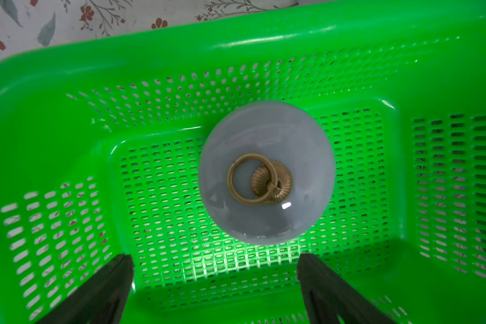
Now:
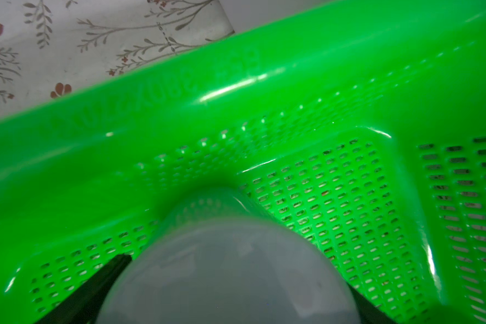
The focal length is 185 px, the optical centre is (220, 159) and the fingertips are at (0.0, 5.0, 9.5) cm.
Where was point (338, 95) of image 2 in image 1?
[369, 53]
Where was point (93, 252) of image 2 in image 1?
[166, 148]
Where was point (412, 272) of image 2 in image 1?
[385, 213]
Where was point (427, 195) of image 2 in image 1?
[410, 158]
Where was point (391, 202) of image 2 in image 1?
[383, 160]
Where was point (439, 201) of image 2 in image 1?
[417, 162]
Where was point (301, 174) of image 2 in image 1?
[322, 126]
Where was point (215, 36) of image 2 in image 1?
[281, 4]
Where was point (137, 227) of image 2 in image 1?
[199, 137]
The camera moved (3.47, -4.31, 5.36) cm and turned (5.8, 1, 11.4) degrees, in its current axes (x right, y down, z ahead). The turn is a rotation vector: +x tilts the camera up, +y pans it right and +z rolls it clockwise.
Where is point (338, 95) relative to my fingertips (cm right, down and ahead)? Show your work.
In image 1: (369, 53)
Lens distortion: small, but non-square pixels can throw off triangulation
Estimated depth ≈ 7.6 cm
Right of the camera = (x - centre x) * depth / focal length = (338 - 220) * 7.6 / 185 = 4.8 cm
Down from the camera = (y - centre y) * depth / focal length = (95 - 159) * 7.6 / 185 = -2.6 cm
Offset = (right, down, depth) - fingertips = (4.8, -2.6, 7.6) - (0.0, 5.0, 9.5) = (4.8, -7.6, -1.9) cm
Would closing now pinch that exact spot? no
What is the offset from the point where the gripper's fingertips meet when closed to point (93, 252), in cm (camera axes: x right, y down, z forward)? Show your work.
In image 1: (166, 148)
Lens distortion: small, but non-square pixels can throw off triangulation
Estimated depth ≈ 13.2 cm
Right of the camera ≈ -9.0 cm
Down from the camera ≈ 6.2 cm
Offset = (right, down, depth) - fingertips = (-9.0, 6.2, 13.2) - (0.0, 5.0, 9.5) = (-9.0, 1.2, 3.7) cm
Would closing now pinch that exact spot? no
